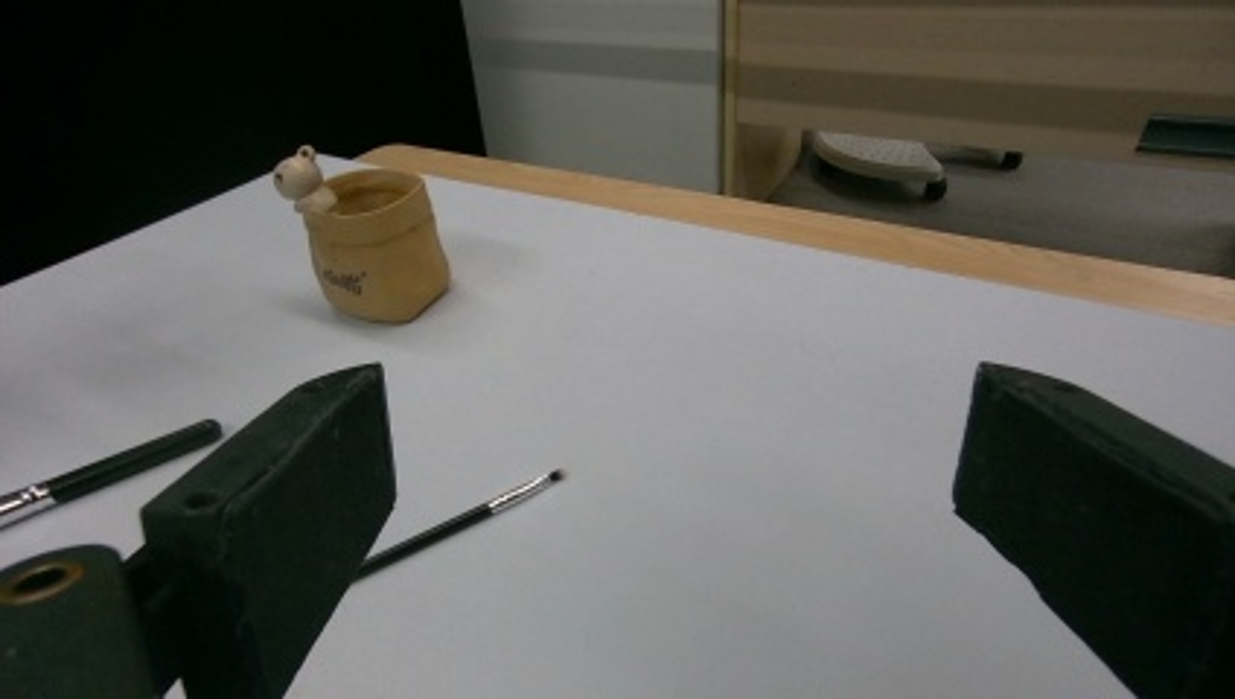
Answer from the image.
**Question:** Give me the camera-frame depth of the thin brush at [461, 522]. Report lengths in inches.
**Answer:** 10.6 in

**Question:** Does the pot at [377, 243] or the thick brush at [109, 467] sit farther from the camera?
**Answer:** the pot

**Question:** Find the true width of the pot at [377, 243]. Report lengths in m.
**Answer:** 0.078 m

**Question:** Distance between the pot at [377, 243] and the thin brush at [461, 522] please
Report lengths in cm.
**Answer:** 18.3 cm

